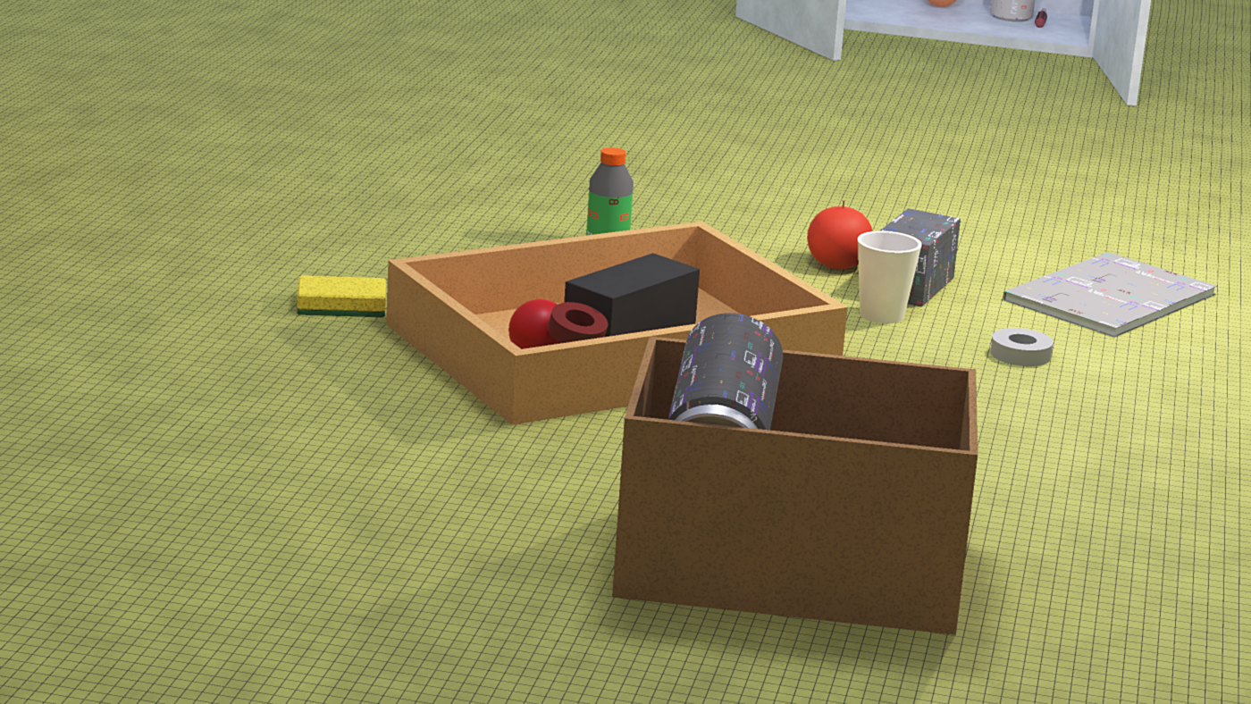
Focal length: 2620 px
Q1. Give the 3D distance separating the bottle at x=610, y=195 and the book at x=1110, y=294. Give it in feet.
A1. Approximately 2.0 ft

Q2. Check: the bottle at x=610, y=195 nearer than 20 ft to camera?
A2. Yep

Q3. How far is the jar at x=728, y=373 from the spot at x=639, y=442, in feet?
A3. Approximately 0.3 ft

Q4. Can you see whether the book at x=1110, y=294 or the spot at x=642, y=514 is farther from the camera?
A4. The book at x=1110, y=294

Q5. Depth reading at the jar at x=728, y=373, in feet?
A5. Approximately 7.4 ft

